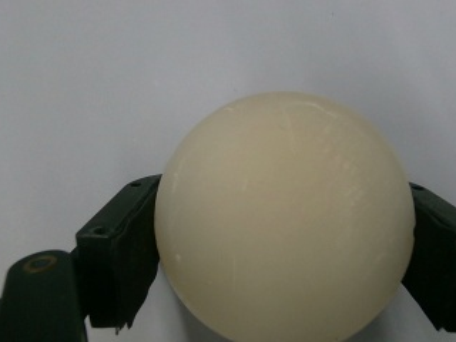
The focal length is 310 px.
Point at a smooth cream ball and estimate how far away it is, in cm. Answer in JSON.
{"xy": [285, 214], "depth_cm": 6.8}
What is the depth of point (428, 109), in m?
0.114
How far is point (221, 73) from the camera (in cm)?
11.8
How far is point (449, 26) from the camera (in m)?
0.121
